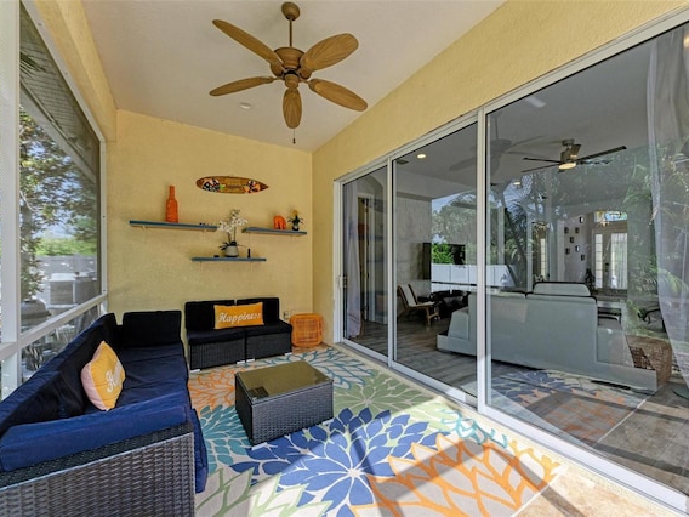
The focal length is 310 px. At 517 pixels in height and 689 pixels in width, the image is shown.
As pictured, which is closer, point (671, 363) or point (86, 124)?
point (671, 363)

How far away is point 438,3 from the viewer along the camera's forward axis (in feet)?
7.32

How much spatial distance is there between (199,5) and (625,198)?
322 cm

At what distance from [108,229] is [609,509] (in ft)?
16.9

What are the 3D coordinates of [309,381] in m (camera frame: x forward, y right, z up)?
(2.40, -0.26, -0.96)

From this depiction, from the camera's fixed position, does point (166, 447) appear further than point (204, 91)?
No

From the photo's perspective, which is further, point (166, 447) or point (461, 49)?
point (461, 49)

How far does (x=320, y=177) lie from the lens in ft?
16.3

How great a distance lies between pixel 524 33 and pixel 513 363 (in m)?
2.51

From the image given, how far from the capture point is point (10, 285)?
61.3 inches

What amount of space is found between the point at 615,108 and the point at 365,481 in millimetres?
2784

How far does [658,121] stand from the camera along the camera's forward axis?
64.5 inches

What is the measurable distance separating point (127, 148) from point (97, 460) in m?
4.03

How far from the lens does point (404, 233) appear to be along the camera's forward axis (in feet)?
11.9

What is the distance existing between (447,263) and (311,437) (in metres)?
2.01

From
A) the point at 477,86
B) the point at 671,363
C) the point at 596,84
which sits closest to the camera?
the point at 671,363

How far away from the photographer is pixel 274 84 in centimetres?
322

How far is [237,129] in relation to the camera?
4.36m

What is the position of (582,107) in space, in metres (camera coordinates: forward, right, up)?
(2.09, 1.68, 1.06)

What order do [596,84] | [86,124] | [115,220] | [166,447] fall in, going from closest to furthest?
1. [166,447]
2. [596,84]
3. [86,124]
4. [115,220]

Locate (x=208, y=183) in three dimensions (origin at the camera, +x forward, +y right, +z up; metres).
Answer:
(4.41, -1.92, 1.05)

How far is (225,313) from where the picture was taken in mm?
4120

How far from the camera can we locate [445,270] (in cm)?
315
